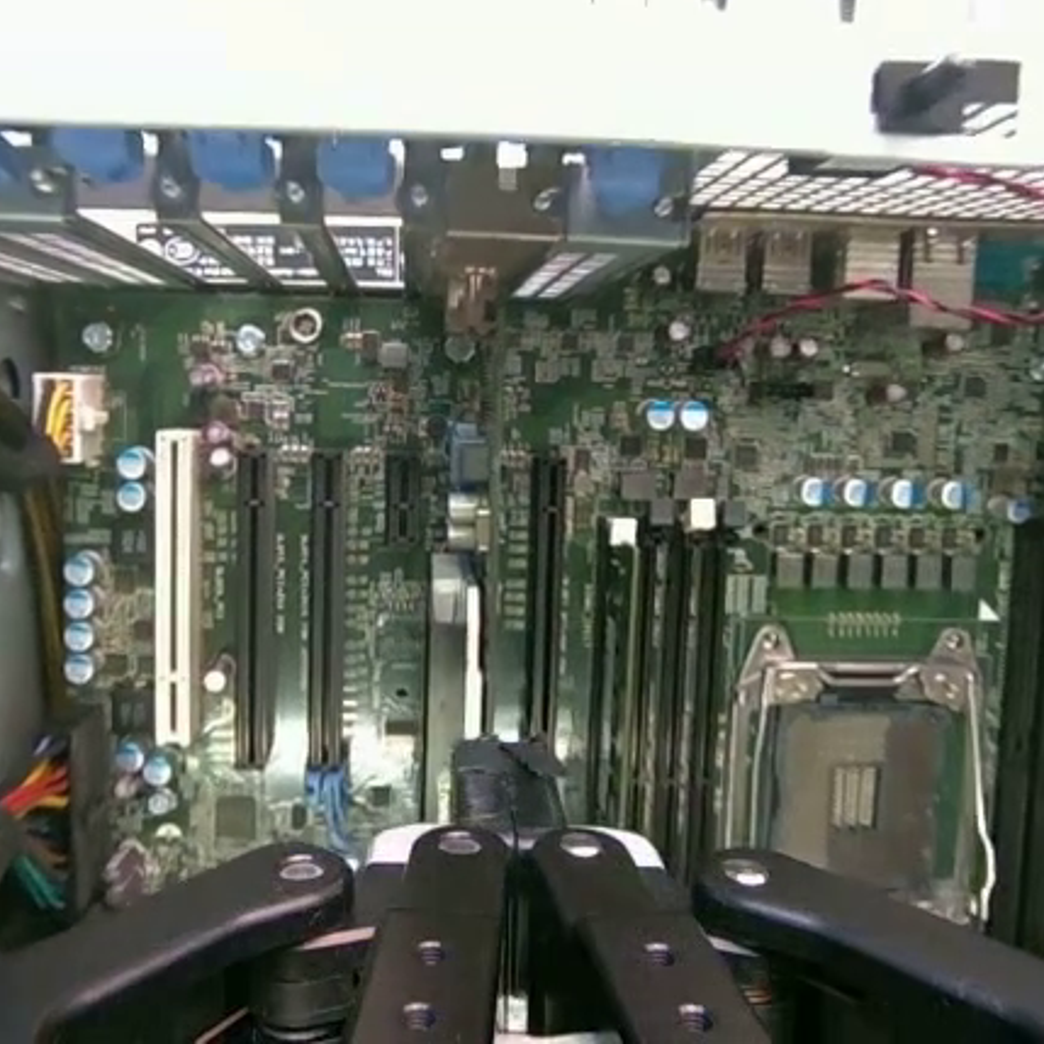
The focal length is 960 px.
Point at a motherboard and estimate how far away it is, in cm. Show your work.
Pixel: (650, 526)
Opposite edges: (66, 547), (1010, 577)
Size in pixels = √((1010 - 66)² + (577 - 547)²) = 944 px
Real size ≈ 27.3 cm
Depth = focal length · real size / size in pixels = 960 · 27.3 / 944 = 27.8 cm
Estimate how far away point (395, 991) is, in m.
0.077
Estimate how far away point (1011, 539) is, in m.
0.281
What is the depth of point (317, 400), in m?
0.269
